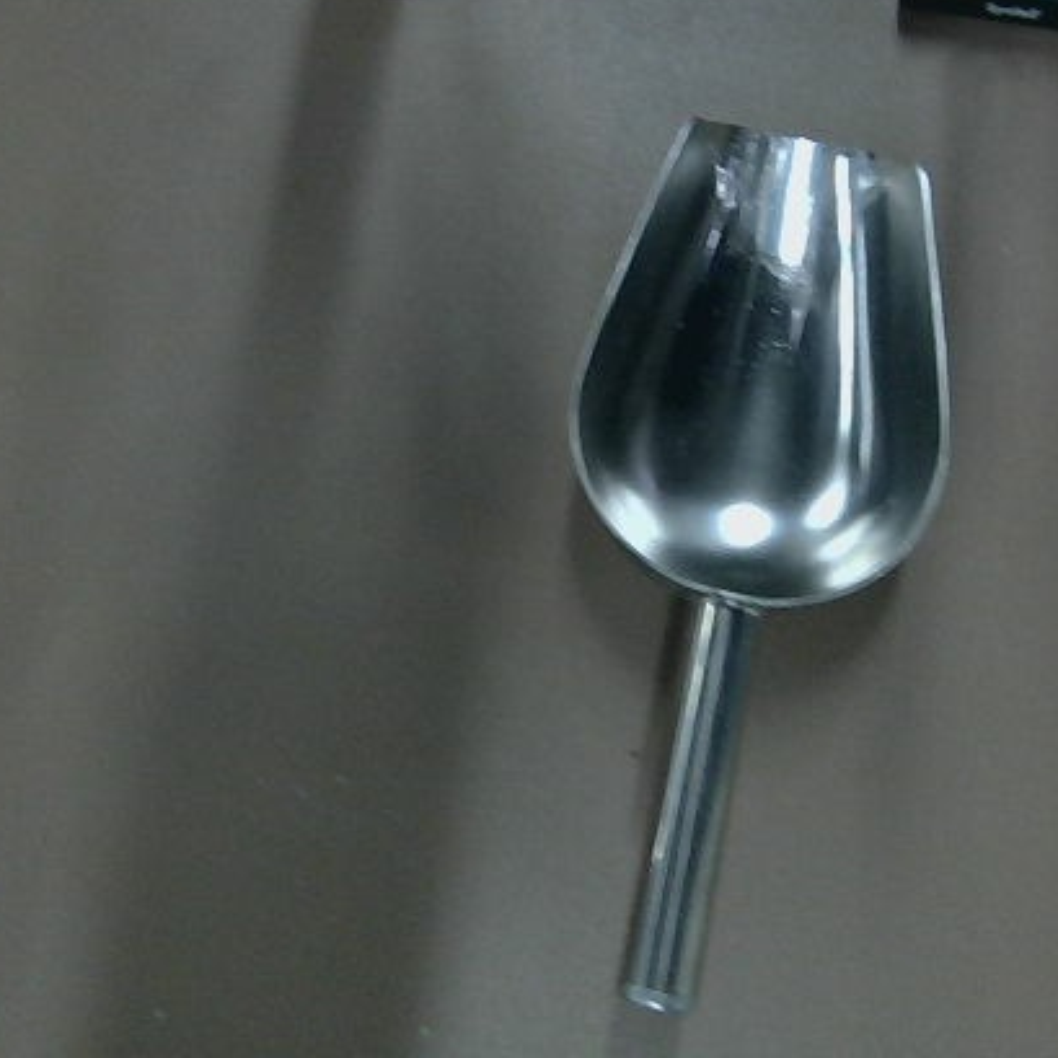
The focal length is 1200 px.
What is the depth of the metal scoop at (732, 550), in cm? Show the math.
Actual size ≈ 22.8 cm
Edge pixels: (623, 986), (833, 148)
Size in the image = √((833 - 623)² + (986 - 148)²) = 864 px
Depth = focal length · actual size / size in the image = 1200 · 22.8 / 864 = 31.7 cm
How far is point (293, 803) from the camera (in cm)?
32.7
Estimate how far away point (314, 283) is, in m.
0.349
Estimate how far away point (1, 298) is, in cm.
34.5
